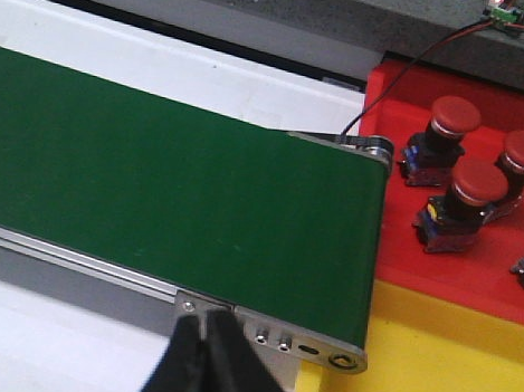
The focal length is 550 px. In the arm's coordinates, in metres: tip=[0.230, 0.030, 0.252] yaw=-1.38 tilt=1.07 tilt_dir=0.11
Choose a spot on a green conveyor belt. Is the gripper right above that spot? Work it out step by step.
Green conveyor belt: pixel (104, 154)
Spot straight below the gripper: below the image
Gap right in the image: about -0.050 m
Gap up in the image: about 0.217 m
Image right, in the arm's axes = (cos(yaw), sin(yaw)) = (cos(-1.38), sin(-1.38)) = (0.190, -0.982)
Image up, in the arm's axes = (-sin(yaw), cos(yaw)) = (0.982, 0.190)
Move = gap right * image right + gap up * image up = -0.050 * (0.190, -0.982) + 0.217 * (0.982, 0.190) = (0.204, 0.090) m
New position = tip + move = (0.230, 0.030) + (0.204, 0.090) = (0.434, 0.120) m
Length of the move = sqrt(0.204^2 + 0.090^2) = 0.223 m
Lined up (within 0.02 m)? 0.223 >= 0.02, so no
